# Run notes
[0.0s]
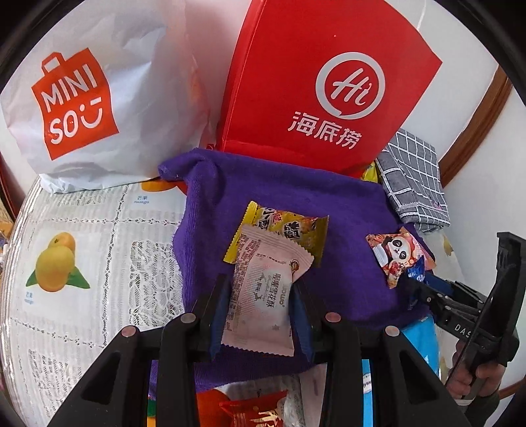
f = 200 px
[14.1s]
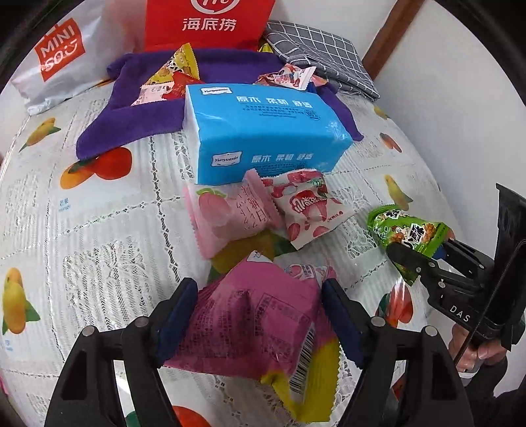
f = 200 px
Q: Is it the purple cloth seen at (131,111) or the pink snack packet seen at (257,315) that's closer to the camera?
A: That would be the pink snack packet.
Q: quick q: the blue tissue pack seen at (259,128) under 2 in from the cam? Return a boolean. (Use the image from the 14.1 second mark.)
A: false
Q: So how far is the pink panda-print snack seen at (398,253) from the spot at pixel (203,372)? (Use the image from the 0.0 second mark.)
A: Somewhere around 9.8 in.
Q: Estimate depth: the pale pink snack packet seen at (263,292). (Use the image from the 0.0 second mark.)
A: About 4.2 in.
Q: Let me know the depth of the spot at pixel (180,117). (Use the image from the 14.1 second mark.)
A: The camera is 7.0 in from the spot at pixel (180,117).
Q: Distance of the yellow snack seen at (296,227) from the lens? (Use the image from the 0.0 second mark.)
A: Roughly 6.2 in.
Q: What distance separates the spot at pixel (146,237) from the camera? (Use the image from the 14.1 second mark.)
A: Depth: 5.4 in.
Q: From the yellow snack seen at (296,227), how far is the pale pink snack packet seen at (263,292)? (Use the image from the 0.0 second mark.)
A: 2.6 in
